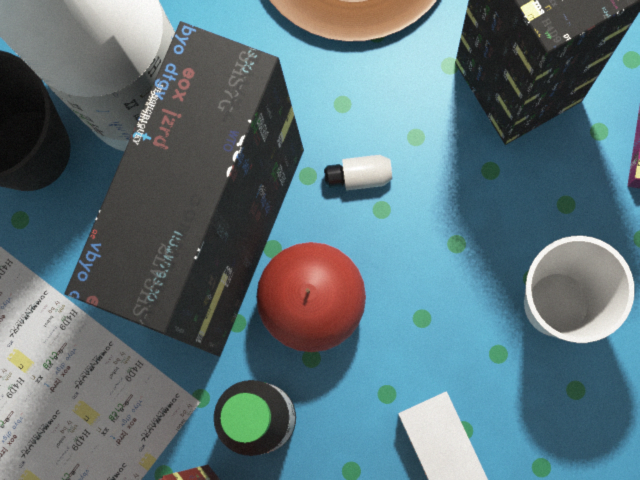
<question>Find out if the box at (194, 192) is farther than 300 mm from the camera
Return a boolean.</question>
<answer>true</answer>
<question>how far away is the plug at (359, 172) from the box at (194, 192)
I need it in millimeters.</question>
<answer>229 mm</answer>
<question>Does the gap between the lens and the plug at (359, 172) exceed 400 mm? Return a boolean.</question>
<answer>true</answer>
